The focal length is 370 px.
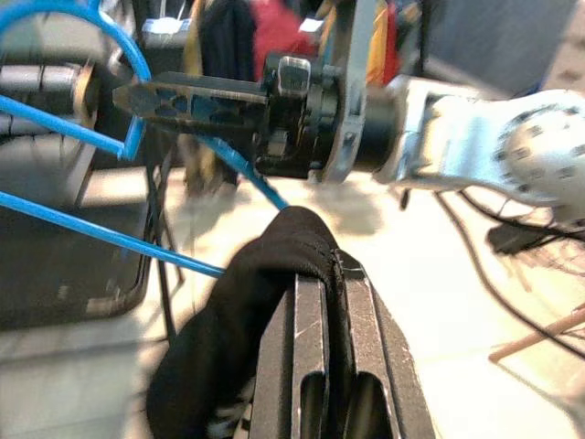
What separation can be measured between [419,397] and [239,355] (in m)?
0.048

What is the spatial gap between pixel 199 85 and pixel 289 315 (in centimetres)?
13.8

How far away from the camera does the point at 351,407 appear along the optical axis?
6.5 cm

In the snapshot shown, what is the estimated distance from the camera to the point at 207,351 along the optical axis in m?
0.097

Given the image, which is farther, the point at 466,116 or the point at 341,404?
the point at 466,116

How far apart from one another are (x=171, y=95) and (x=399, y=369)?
15.7 centimetres

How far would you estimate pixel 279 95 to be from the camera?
0.577ft

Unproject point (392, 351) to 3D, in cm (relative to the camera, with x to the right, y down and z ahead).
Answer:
(1.8, 2.5, 6.9)

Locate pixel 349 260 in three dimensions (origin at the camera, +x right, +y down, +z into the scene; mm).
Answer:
(13, 11, 91)

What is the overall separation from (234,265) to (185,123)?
10.8 centimetres

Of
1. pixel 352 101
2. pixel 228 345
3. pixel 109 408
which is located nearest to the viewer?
pixel 228 345

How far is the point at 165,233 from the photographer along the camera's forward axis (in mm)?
875

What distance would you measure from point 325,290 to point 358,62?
0.140 metres

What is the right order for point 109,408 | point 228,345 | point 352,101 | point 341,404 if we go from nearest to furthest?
point 341,404
point 228,345
point 352,101
point 109,408

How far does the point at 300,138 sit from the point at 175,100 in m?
0.063

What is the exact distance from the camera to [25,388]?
2.898 ft

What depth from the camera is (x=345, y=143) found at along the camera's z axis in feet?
0.622

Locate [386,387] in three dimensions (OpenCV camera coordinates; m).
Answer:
(0.016, 0.029, 0.063)

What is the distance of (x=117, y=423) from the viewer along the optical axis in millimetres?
836

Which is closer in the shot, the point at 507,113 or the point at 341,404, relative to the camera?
the point at 341,404

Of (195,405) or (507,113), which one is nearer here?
(195,405)

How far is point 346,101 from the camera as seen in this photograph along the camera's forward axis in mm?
182

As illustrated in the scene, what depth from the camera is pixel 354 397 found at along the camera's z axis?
65 millimetres
